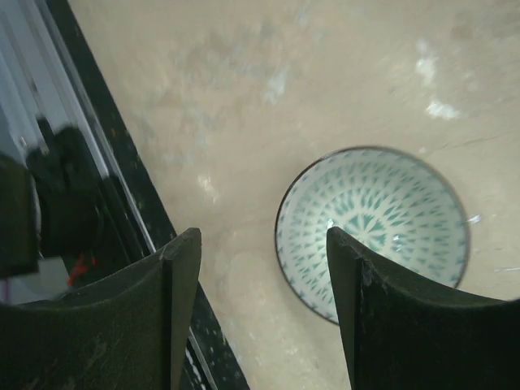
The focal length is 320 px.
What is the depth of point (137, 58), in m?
0.323
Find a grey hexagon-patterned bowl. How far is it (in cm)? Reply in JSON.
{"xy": [376, 192], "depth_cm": 22.7}
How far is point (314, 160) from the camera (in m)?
0.271
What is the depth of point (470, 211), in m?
0.239
